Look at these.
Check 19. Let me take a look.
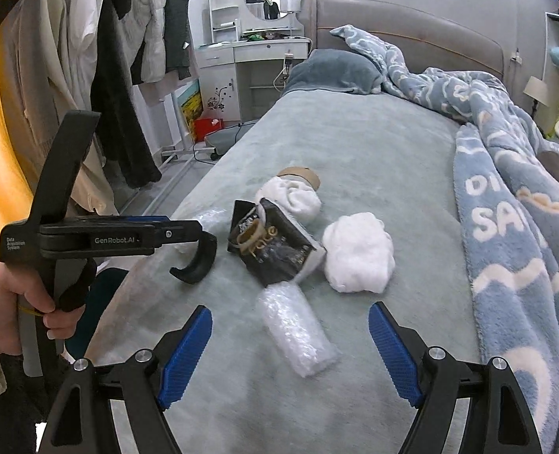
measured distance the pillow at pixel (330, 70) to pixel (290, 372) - 102.5 centimetres
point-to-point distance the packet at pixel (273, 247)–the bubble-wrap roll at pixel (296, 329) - 7.0 centimetres
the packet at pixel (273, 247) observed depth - 18.7 centimetres
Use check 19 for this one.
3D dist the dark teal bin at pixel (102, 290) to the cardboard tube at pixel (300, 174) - 49.0 centimetres
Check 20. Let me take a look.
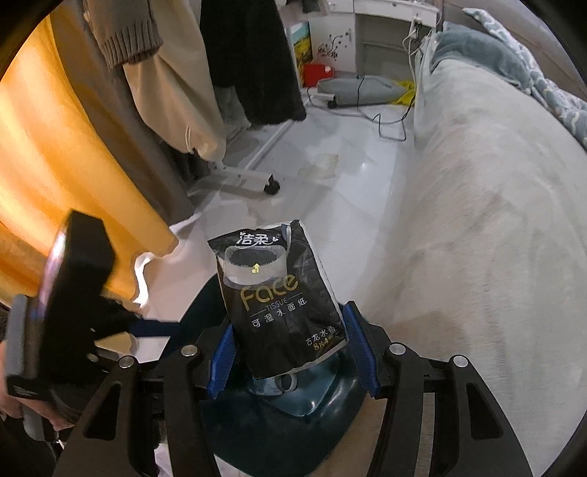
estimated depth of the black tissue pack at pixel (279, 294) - 10.1 centimetres
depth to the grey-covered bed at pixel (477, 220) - 12.7 centimetres
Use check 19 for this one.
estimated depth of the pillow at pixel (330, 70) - 82.3 centimetres
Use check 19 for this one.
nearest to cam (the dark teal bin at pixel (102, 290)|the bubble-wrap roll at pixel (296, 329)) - the bubble-wrap roll
